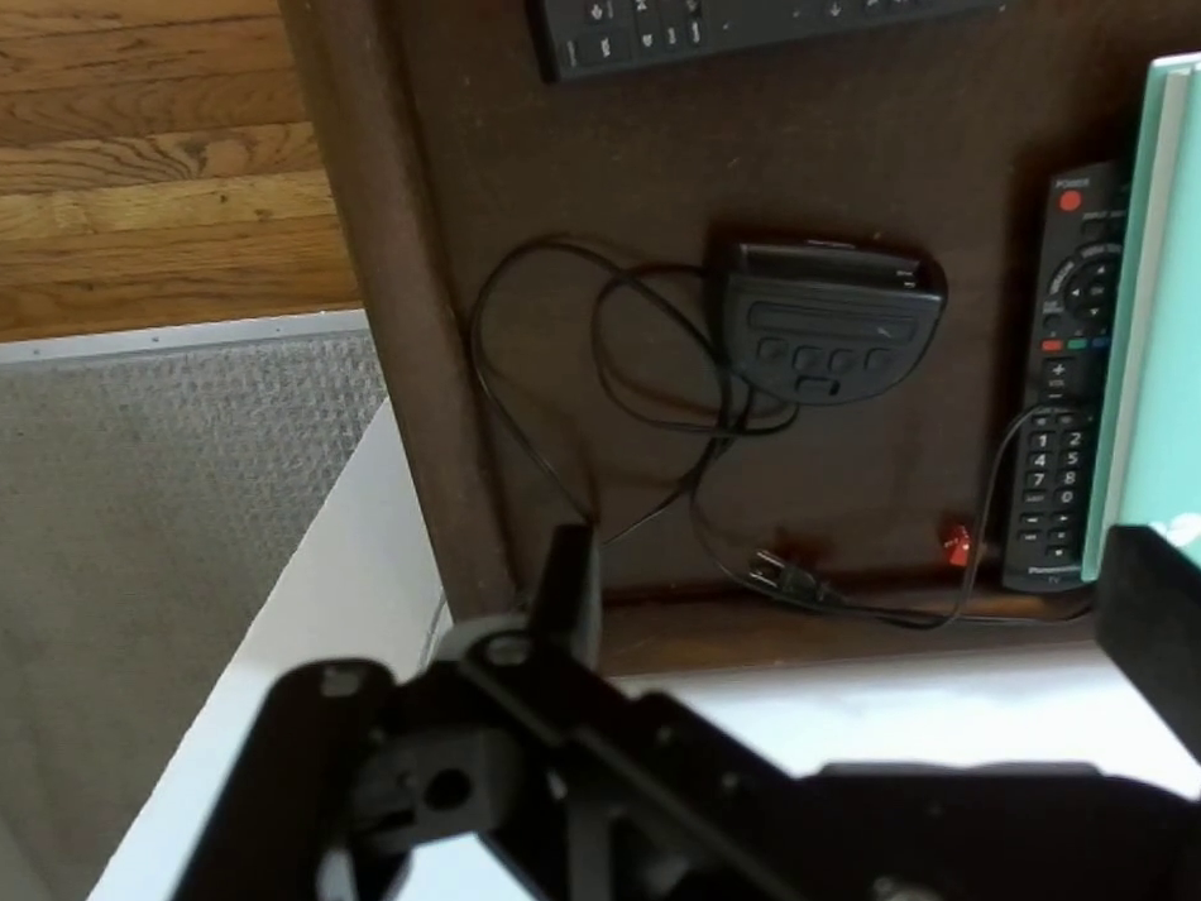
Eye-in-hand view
Planning a pinch grasp: is the narrow black remote located at (x=1085, y=223) narrower than the 8 centimeters finger gap? (Y/N) Answer: Y
From where this photo was taken, how far away is the narrow black remote located at (x=1085, y=223)? Answer: approx. 37.5 centimeters
